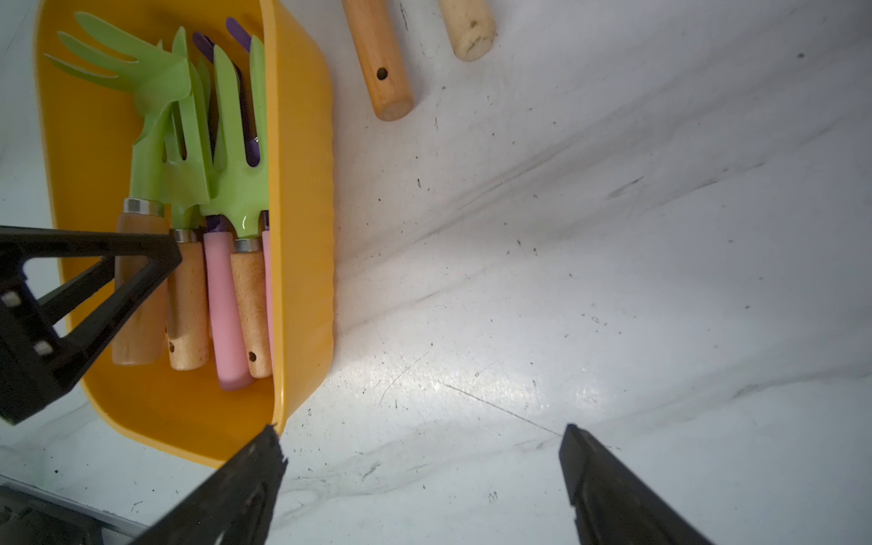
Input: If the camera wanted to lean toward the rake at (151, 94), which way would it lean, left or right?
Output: Left.
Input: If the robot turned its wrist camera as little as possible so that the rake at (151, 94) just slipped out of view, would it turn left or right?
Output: Right.
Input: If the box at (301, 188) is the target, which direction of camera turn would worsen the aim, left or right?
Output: Right.
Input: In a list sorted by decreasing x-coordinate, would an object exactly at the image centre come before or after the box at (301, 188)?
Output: Before.
